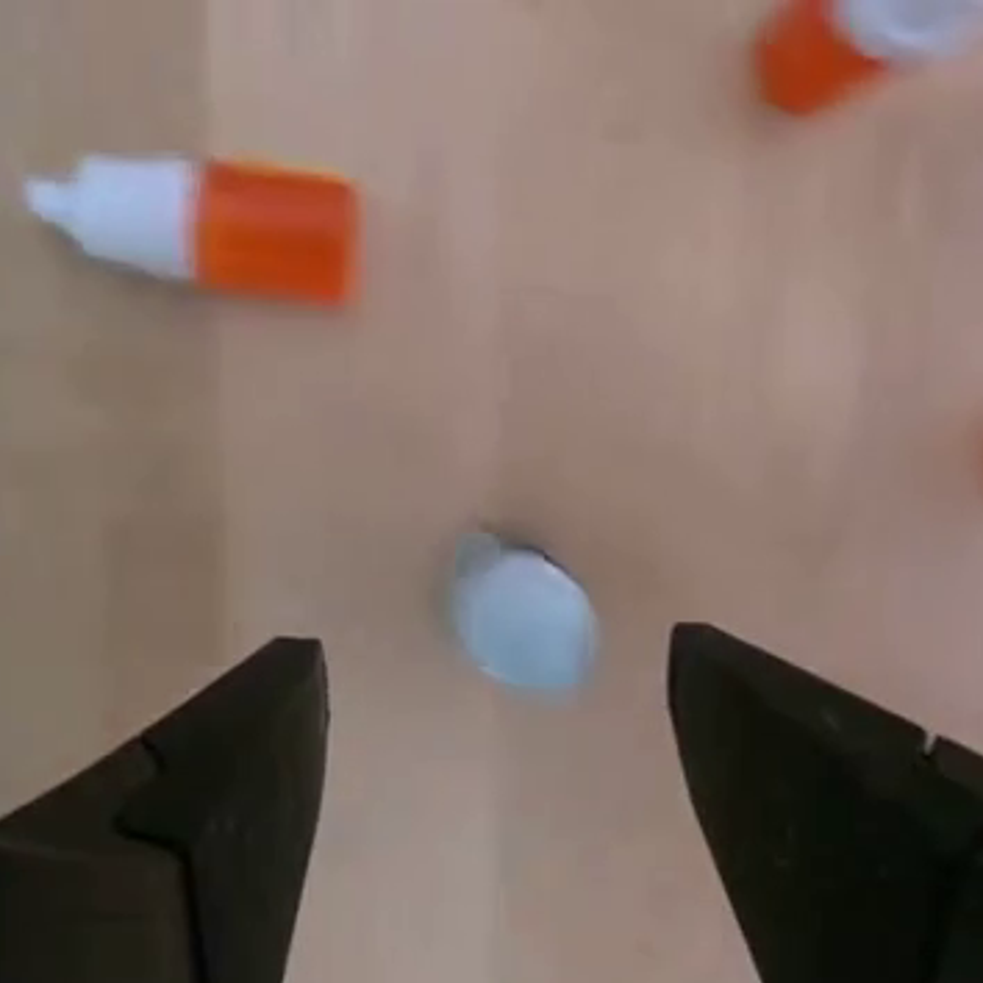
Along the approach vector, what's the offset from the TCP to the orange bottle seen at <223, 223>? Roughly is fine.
It's 0.04 meters.

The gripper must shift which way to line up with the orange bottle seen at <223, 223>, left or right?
Pretty sure it's left.

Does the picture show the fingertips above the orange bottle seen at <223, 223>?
No.

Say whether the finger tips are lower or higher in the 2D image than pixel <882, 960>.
The finger tips are higher in the 2D image.

